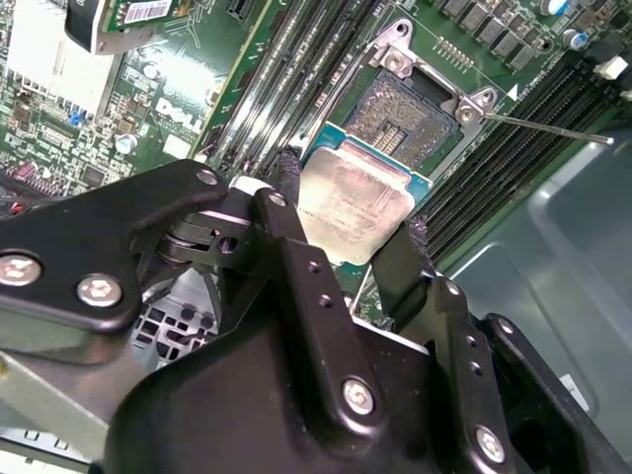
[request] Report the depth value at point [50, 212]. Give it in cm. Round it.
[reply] 7
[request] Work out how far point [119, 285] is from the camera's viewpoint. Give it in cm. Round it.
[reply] 6
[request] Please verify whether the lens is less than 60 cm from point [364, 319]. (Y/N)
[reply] Y
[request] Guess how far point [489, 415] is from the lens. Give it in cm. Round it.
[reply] 7
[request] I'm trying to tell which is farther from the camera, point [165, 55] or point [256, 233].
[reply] point [165, 55]
